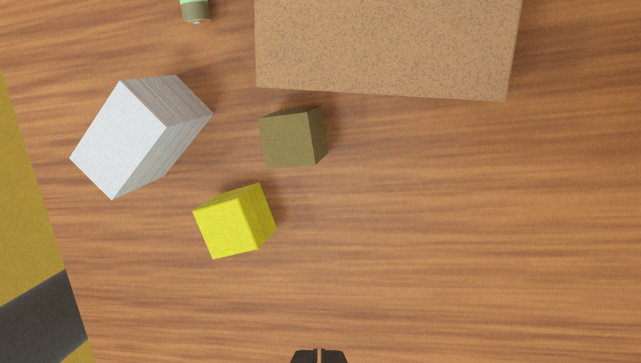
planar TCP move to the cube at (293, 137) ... left 14 mm / up 25 mm
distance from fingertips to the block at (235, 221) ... 125 mm
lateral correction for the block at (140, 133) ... left
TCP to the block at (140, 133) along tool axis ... 115 mm
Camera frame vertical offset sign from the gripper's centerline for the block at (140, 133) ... up
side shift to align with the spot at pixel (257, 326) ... left 43 mm
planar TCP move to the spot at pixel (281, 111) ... left 22 mm / up 31 mm
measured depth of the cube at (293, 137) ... 213 mm
